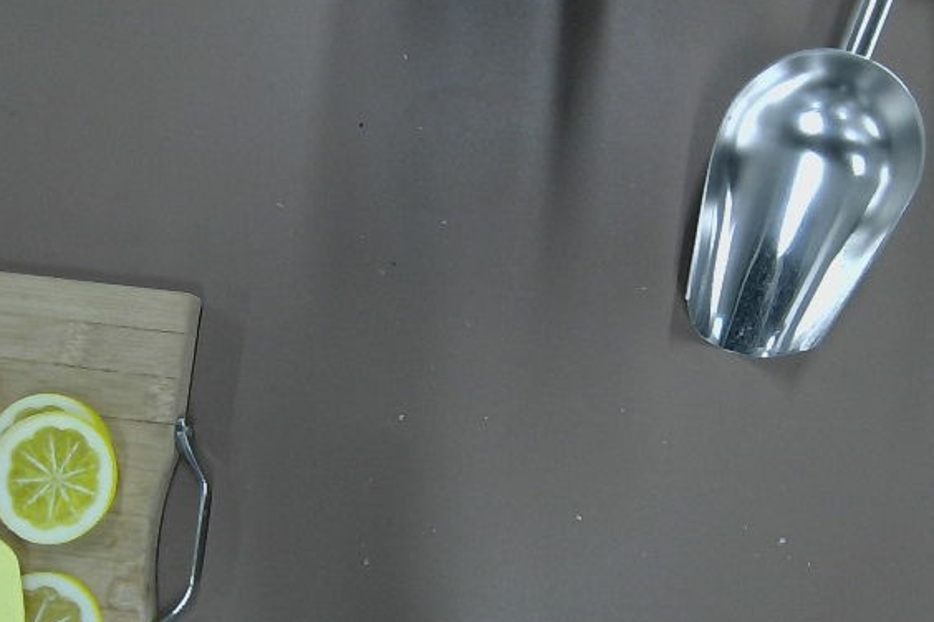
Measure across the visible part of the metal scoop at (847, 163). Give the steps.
True span ~ 9.7 cm
Endpoints: (739, 95), (908, 202)
Apparent span = sqrt((908 - 739)**2 + (202 - 95)**2) = 200 px
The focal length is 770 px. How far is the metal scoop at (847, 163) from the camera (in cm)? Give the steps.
Distance = focal length * true span / apparent span = 770 * 9.7 / 200 = 37.3 cm
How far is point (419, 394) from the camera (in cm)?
39.3
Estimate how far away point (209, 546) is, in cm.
38.5
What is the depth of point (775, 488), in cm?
39.0
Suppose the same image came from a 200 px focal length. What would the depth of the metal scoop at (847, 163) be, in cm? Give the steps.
Distance = focal length * true span / apparent span = 200 * 9.7 / 200 = 9.7 cm
